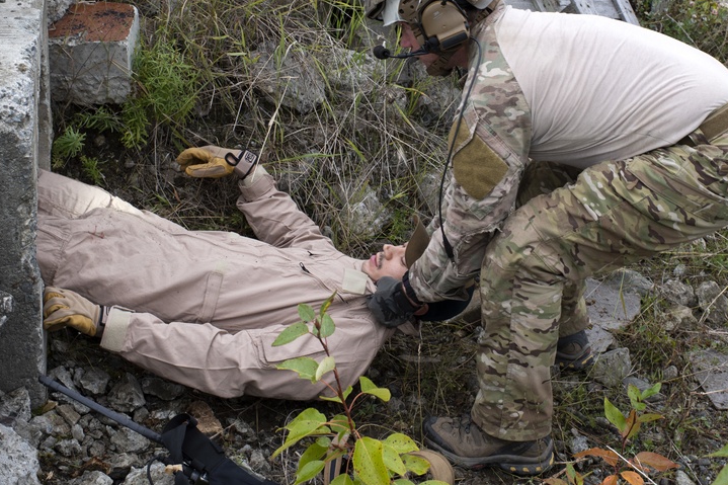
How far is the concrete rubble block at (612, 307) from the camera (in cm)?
373.6
